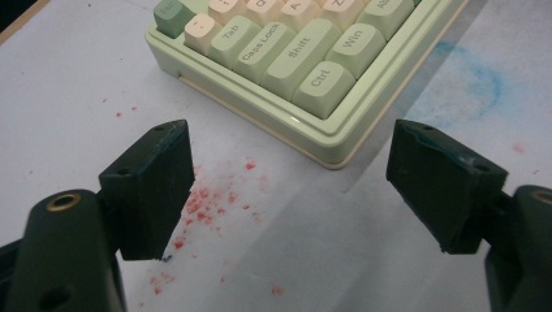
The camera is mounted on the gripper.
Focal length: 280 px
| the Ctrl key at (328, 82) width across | 2.2 cm |
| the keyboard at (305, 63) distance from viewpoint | 12.1 cm |
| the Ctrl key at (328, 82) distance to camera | 11.3 cm |
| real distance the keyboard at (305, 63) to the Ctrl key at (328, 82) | 1.6 cm |
